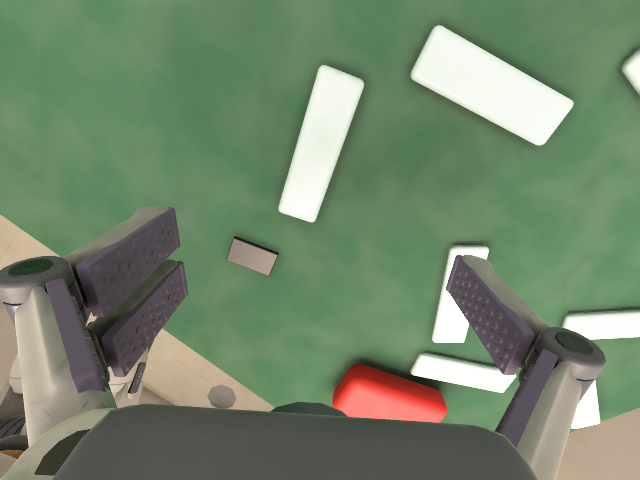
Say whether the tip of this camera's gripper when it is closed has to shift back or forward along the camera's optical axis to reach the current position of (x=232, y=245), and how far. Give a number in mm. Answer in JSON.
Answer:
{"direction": "forward", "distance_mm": 89}

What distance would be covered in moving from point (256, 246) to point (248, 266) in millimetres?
19

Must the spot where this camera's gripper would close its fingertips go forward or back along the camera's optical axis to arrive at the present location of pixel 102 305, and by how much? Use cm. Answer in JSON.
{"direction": "back", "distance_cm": 4.7}

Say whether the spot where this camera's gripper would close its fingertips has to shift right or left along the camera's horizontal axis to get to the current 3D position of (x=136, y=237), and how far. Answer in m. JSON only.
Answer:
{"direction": "left", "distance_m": 0.060}

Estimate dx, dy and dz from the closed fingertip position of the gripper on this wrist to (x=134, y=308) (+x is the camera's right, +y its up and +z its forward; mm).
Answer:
(-64, -14, -29)

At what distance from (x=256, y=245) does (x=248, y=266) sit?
20 millimetres

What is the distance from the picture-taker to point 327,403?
307 millimetres

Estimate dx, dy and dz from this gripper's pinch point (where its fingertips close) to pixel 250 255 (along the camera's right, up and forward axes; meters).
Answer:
(-0.052, -0.002, 0.092)

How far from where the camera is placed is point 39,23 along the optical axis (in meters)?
0.165

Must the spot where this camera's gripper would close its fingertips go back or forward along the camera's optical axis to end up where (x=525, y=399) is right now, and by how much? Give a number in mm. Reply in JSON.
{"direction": "back", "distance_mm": 66}

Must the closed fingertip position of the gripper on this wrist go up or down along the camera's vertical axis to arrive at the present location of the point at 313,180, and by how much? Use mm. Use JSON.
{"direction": "up", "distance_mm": 49}

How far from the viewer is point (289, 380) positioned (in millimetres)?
292

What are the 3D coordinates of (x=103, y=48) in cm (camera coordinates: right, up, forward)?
(-12.5, 11.1, 17.0)

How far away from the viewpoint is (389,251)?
224 mm

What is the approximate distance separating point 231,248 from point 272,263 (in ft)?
0.108

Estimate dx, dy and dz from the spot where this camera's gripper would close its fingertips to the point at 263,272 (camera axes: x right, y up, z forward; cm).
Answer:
(-4.3, -1.6, 9.9)

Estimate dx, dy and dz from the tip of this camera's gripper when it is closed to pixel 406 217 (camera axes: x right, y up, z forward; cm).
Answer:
(6.3, 2.6, 7.8)

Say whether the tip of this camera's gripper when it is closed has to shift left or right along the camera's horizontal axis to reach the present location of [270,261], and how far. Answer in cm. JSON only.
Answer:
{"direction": "left", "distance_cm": 3.7}

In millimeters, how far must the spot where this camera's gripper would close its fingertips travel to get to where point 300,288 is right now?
114

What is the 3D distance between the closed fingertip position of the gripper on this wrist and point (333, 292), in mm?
116
